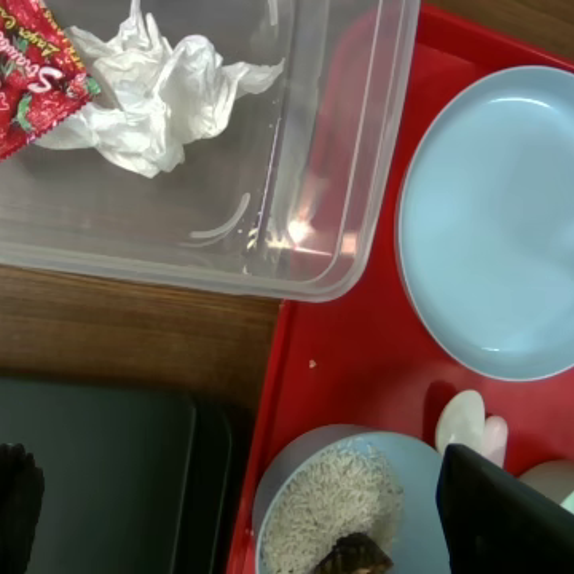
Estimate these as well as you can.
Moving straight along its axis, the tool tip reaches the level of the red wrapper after 16.3cm.
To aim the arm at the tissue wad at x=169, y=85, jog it 2.8cm to the left and 5.4cm up.
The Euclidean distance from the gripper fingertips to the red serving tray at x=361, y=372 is 22.1cm.
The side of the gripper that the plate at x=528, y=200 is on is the right.
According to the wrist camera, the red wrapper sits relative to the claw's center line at 6.1cm up.
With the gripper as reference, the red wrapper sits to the left.
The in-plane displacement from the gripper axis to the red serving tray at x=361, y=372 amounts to 7.1cm to the right and 10.6cm down.
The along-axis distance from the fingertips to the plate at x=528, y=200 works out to 24.4cm.
